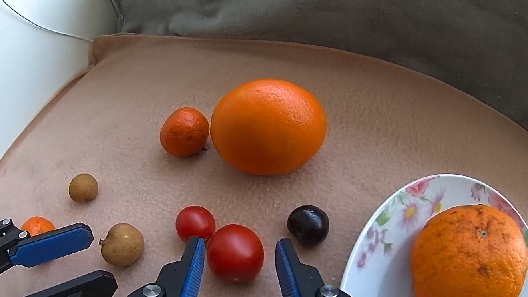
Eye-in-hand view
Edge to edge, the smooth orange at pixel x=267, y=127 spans 0.074 m.
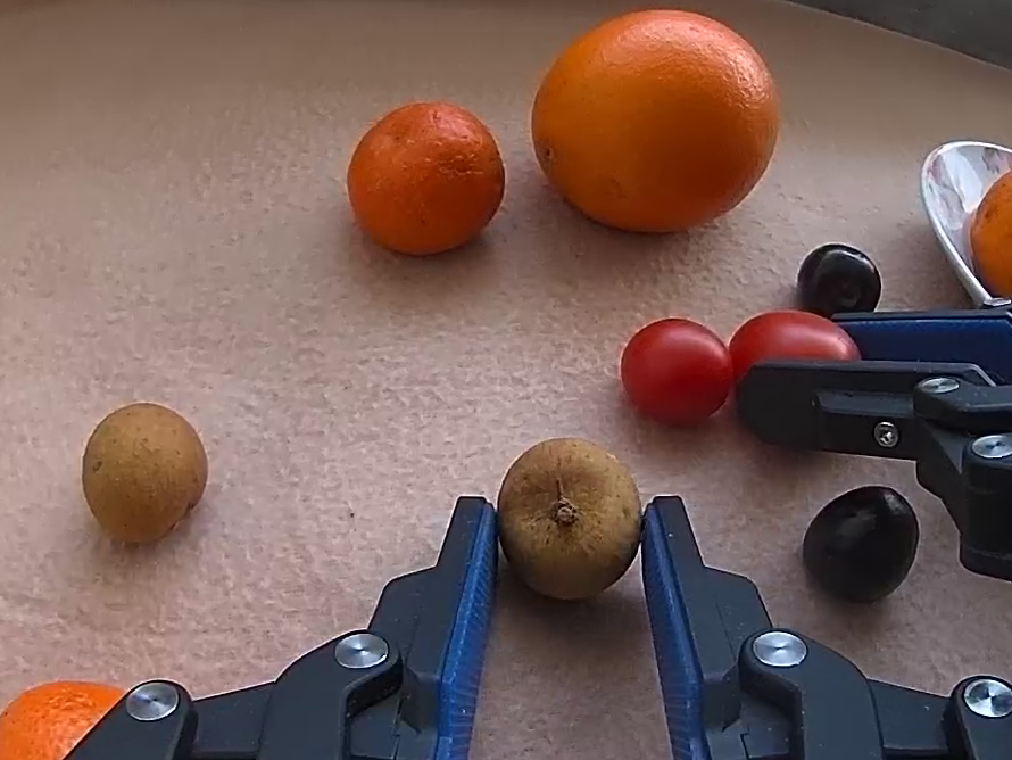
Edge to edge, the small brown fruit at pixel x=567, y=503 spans 0.024 m.
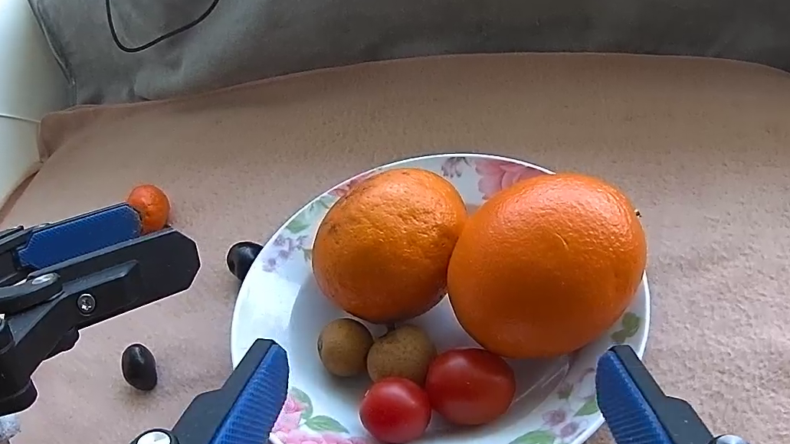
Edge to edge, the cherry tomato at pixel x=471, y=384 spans 0.033 m.
